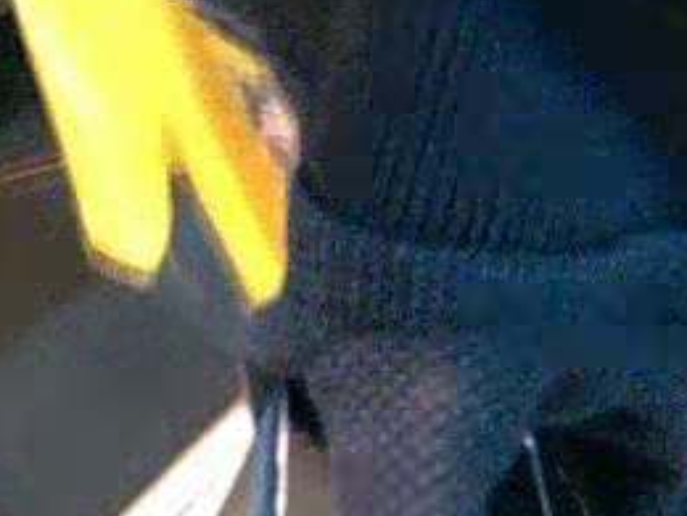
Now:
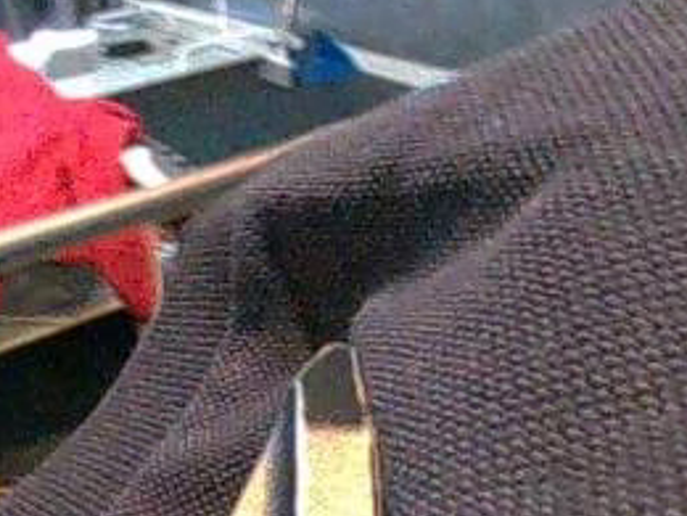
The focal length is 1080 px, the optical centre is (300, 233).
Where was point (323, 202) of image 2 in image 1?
moved
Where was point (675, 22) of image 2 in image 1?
out of view
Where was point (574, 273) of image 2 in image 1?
moved
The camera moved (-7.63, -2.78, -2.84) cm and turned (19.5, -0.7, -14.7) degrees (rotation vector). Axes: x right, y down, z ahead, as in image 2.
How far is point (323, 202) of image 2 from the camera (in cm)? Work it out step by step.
Match in image 1: it moved, so can't triangulate
Estimated depth ≈ 12.4 cm
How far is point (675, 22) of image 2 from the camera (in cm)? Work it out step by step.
Match in image 1: out of view, so can't triangulate
Estimated depth ≈ 10.6 cm
